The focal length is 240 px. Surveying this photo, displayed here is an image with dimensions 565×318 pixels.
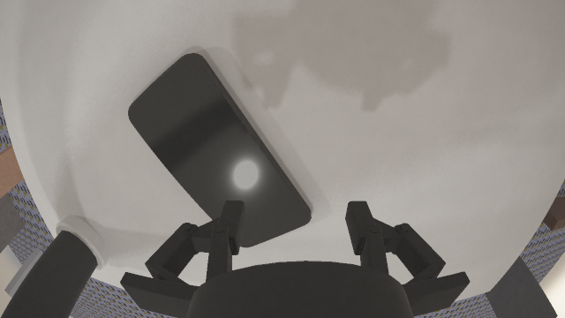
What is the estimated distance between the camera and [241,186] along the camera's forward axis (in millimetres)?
177

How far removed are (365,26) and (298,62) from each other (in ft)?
0.16

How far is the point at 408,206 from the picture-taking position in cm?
19.3

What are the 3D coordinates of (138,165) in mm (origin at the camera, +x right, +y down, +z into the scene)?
(-124, 6, 182)

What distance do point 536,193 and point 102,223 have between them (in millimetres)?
545

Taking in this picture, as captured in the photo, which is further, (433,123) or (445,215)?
(445,215)

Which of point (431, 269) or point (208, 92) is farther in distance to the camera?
point (208, 92)

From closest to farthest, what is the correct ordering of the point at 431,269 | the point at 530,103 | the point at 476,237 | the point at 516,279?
1. the point at 431,269
2. the point at 530,103
3. the point at 476,237
4. the point at 516,279

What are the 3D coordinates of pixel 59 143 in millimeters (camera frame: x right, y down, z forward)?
(-231, -16, 174)

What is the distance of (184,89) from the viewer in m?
0.14

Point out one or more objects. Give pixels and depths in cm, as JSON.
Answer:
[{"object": "phone", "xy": [215, 150], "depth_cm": 16.4}]

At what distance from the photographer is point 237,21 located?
0.13 m

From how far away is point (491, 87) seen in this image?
0.14 meters

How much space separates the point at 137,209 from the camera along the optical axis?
205mm

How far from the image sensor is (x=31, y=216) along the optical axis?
1418 millimetres

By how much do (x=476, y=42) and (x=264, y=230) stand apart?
0.755 feet

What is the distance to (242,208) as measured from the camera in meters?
0.11

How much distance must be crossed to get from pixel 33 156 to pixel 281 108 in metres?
0.31
